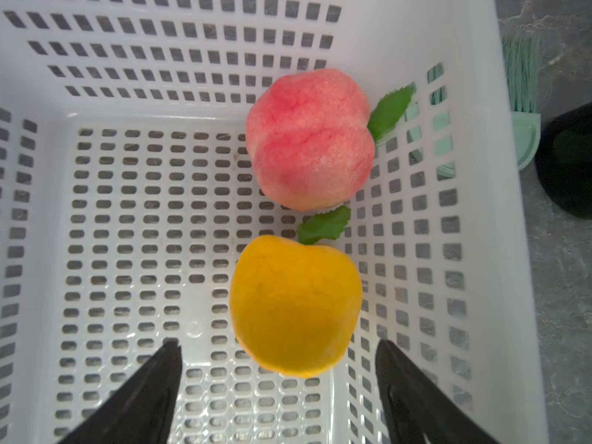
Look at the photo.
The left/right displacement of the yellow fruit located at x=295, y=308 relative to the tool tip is 0.008 m to the right.
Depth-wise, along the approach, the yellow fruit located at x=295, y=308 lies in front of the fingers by 0.022 m.
